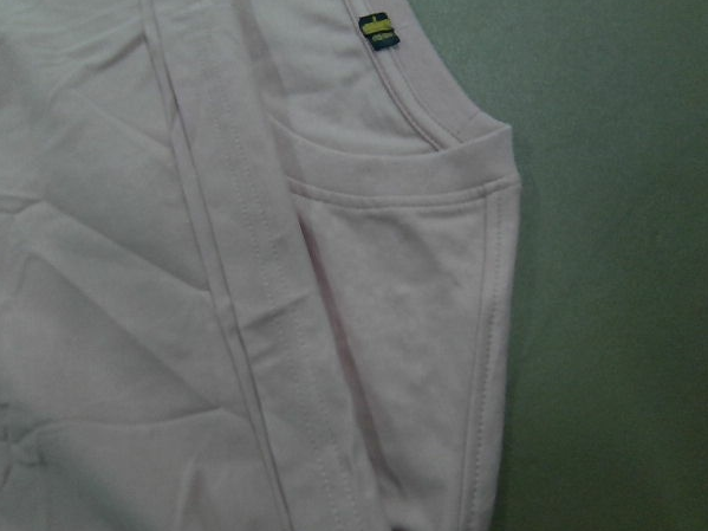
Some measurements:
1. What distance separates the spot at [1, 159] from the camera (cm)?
21.1 centimeters.
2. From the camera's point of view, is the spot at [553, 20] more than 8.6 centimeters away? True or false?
True.
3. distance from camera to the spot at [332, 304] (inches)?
7.4 inches.
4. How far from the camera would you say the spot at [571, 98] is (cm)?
20.4 centimeters.
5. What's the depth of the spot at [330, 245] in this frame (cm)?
19.5 centimeters.
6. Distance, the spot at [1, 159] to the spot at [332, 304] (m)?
0.142 meters.
